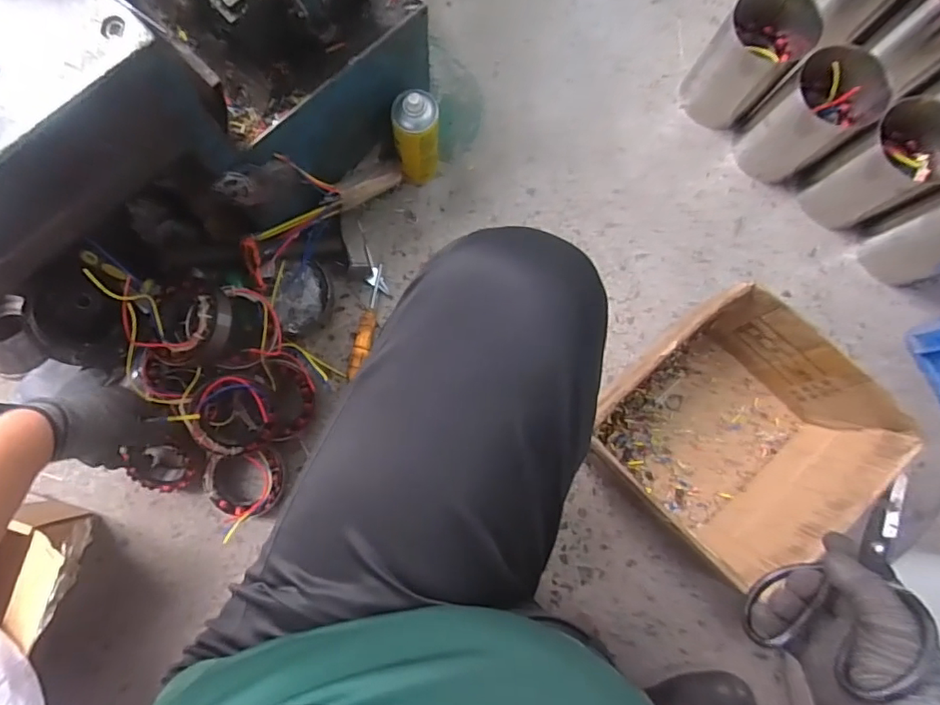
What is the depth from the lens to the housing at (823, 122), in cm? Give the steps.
Opposite edges: (736, 160), (882, 64)
Physical size across the view ≈ 26.0 cm
Size in pixels = √((882 − 736)² + (160 − 64)²) = 175 px
Focal length ≈ 530 px
Depth = focal length × physical size ÷ size in pixels = 530 × 26.0 ÷ 175 = 78.7 cm
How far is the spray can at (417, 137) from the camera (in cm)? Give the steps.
Opposite edges: (415, 88), (414, 185)
Physical size across the view ≈ 14.3 cm
Size in pixels = √((415 − 414)² + (185 − 88)²) = 97 px
Depth = focal length × physical size ÷ size in pixels = 530 × 14.3 ÷ 97 = 78.1 cm
